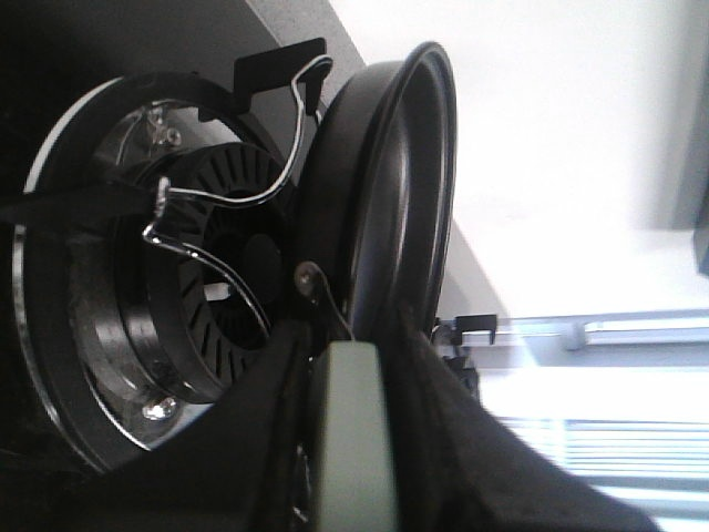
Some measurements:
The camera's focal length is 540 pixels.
Q1. How do pixel [150, 114] and pixel [565, 37] compare, which is closer to the camera?
A1. pixel [150, 114]

Q2. Camera distance of pixel [594, 102] (meters)? Number only.
A2. 0.522

Q3. Looking at this photo, what's the depth of pixel [49, 315] (meters)? Number only.
A3. 0.176

Q4. Which lies at the greater depth: pixel [515, 213] or pixel [30, 269]?
A4. pixel [515, 213]

Q5. dist pixel [49, 315] to pixel [594, 102] (meters)? Number only.
A5. 0.500

Q6. Say how far pixel [150, 114] is from pixel [302, 310]. [meters] Number only.
A6. 0.123

